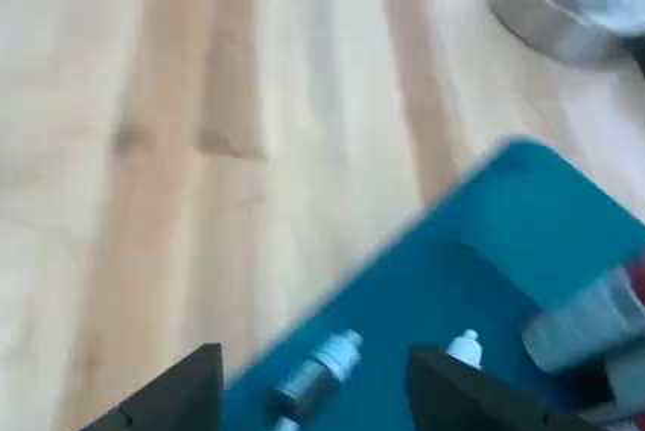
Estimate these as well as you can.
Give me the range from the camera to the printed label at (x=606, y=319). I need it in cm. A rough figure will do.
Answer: 20
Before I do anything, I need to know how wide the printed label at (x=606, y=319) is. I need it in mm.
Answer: 24
